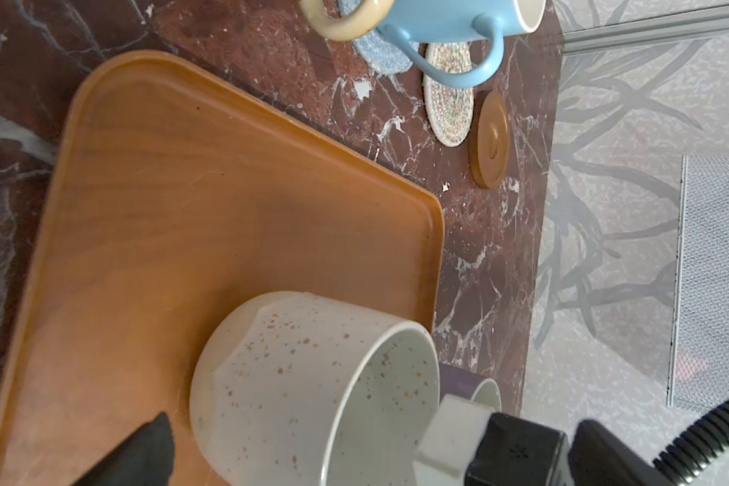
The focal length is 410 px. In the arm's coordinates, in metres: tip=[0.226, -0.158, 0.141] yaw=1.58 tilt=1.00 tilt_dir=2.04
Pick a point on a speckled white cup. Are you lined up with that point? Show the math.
Speckled white cup: pixel (287, 382)
Going straight down, the gripper lands at: (105, 326)
Gap right in the picture ≈ 0.033 m
Gap up in the picture ≈ -0.016 m
Picture right, in the arm's axes = (cos(yaw), sin(yaw)) = (cos(1.58), sin(1.58)) = (-0.009, 1.000)
Picture up, in the arm's axes = (-sin(yaw), cos(yaw)) = (-1.000, -0.009)
Move = gap right * picture right + gap up * picture up = 0.033 * (-0.009, 1.000) + (-0.016) * (-1.000, -0.009) = (0.016, 0.033) m
Goal = tip + move = (0.226, -0.158) + (0.016, 0.033) = (0.242, -0.125) m
Distance to move = sqrt(0.016^2 + 0.033^2) = 0.037 m
Lined up (within 0.02 m)? 0.037 >= 0.02, so no
